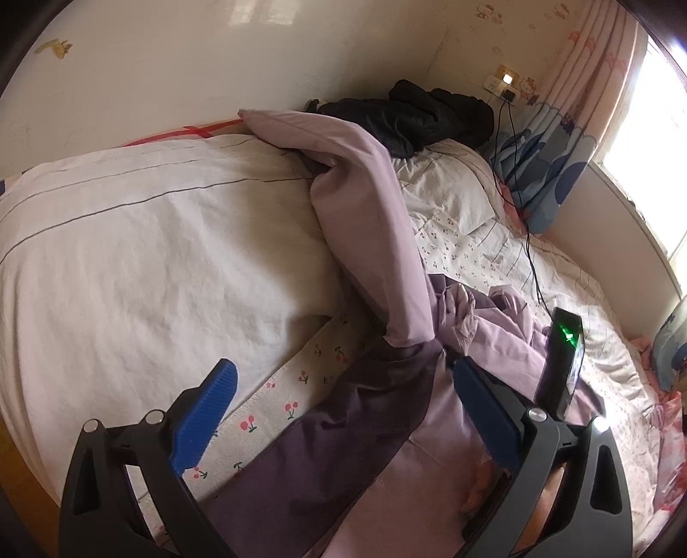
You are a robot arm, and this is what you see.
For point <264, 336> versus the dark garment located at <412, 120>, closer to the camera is point <264, 336>.
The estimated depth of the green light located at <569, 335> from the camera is 143 mm.
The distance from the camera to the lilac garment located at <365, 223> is 200 mm.
